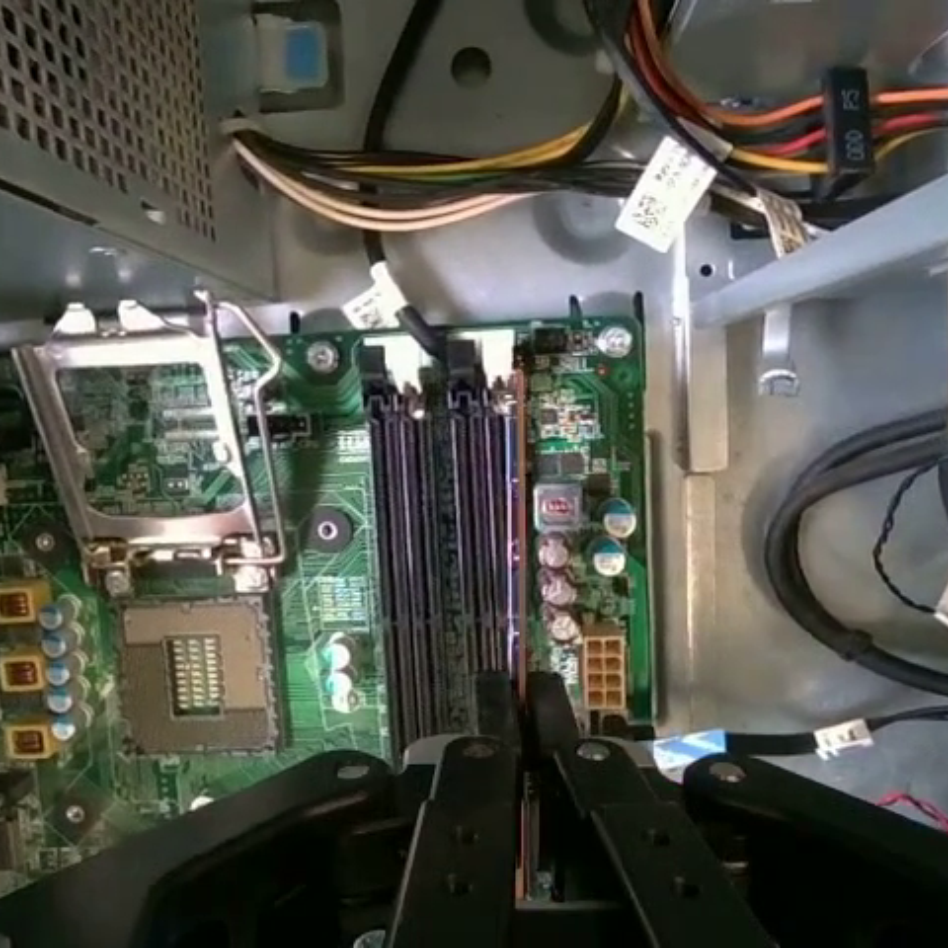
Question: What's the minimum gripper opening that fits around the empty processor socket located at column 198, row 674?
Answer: 1.5 inches

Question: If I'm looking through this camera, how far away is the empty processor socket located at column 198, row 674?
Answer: 8.0 inches

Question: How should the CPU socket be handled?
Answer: Gently, without touching its contacts.

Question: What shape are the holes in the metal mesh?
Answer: Roughly square.

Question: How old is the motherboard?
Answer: Can't tell from the photo.

